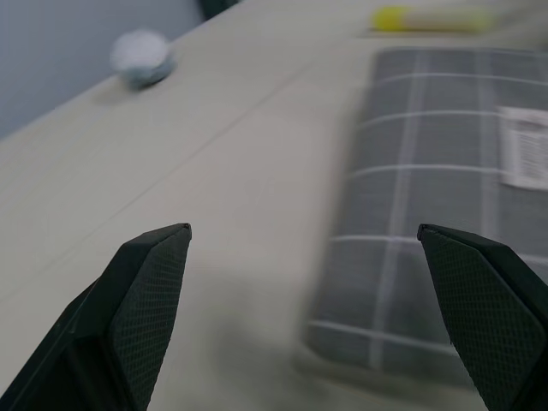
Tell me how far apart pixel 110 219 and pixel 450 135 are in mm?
234

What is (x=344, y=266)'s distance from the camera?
14.6cm

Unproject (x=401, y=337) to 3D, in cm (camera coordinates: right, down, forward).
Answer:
(4.4, 4.6, 11.9)

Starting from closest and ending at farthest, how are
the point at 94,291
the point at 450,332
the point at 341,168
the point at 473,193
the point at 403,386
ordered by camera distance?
the point at 94,291
the point at 450,332
the point at 403,386
the point at 473,193
the point at 341,168

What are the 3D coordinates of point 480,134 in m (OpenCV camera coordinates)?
(0.105, -0.037, 0.172)

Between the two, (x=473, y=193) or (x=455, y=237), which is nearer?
(x=455, y=237)

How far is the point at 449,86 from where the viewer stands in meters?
0.20

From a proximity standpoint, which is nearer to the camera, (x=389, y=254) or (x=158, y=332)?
(x=158, y=332)

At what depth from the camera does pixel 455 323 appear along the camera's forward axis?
83 mm

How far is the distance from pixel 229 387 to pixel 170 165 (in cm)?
20.3

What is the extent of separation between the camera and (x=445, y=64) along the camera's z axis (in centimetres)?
22.1

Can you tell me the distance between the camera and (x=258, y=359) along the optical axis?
13.7 cm

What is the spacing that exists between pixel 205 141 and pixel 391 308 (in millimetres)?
226

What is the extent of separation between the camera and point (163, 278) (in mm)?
81

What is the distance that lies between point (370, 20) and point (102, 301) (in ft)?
1.46

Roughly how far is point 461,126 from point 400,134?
0.103 feet

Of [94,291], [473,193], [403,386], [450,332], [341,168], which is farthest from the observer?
[341,168]

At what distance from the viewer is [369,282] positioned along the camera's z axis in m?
0.14

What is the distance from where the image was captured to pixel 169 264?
0.280 feet

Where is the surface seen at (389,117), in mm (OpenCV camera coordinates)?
(66, -52, 198)

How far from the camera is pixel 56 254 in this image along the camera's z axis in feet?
0.79

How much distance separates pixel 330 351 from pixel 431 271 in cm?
5.3

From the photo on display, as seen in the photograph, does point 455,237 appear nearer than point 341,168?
Yes
